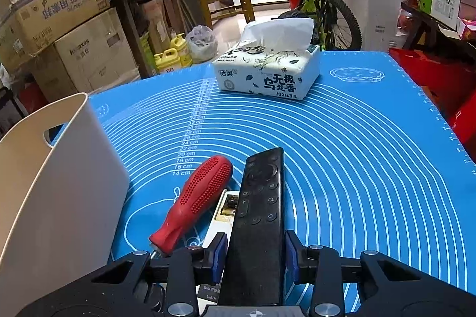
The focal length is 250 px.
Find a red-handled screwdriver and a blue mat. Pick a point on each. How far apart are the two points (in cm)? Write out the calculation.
Red-handled screwdriver: pixel (193, 203), depth ≈ 20.2 cm
Blue mat: pixel (373, 159), depth ≈ 23.4 cm
Offset across the image ≈ 17.6 cm
Depth offset = 23.4 - 20.2 = 3.2 cm
Total distance = √(offset across the image² + depth offset²) = √(17.6² + 3.2²) = 17.9 cm
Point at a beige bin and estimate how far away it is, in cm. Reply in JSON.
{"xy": [57, 193], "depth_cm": 13.5}
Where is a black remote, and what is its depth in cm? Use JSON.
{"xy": [260, 213], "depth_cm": 15.5}
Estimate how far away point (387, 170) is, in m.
0.22
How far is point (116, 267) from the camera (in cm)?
7.7
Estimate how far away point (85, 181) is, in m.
0.17
